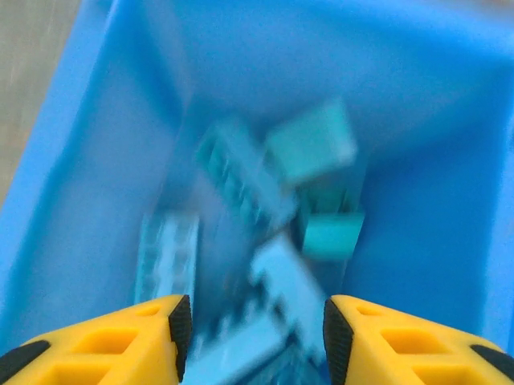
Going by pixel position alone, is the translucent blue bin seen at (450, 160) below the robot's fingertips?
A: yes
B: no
B
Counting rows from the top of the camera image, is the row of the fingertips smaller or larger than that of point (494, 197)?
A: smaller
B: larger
B
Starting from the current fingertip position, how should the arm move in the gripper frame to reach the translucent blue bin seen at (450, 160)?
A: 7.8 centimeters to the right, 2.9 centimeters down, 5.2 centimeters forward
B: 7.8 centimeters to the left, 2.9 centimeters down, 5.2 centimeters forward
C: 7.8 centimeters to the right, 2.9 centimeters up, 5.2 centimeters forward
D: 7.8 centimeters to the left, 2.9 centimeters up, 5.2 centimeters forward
C
